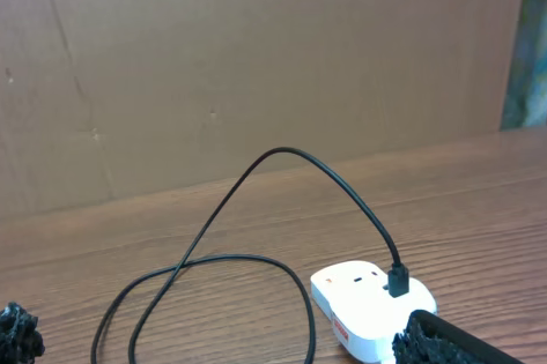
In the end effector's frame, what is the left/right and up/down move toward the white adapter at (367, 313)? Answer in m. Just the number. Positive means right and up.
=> (0.100, -0.116)
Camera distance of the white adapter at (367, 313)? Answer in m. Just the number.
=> 0.261
